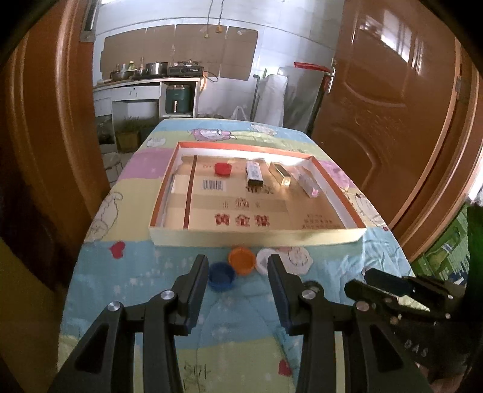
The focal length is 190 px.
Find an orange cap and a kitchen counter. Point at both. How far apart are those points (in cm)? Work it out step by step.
Orange cap: at (241, 261), depth ~ 19.6 cm
Kitchen counter: at (141, 88), depth ~ 117.0 cm
Offset in the image plane ~ 139.8 cm
Depth offset = 117.0 - 19.6 = 97.4 cm
Distance = sqrt(offset in the image plane**2 + depth offset**2) = sqrt(139.8**2 + 97.4**2) = 170.4 cm
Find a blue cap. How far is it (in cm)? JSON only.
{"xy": [221, 275], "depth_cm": 18.3}
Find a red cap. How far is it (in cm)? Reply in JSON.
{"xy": [222, 168], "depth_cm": 31.3}
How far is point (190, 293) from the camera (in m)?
0.08
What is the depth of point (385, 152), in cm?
52.3
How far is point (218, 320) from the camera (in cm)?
15.3
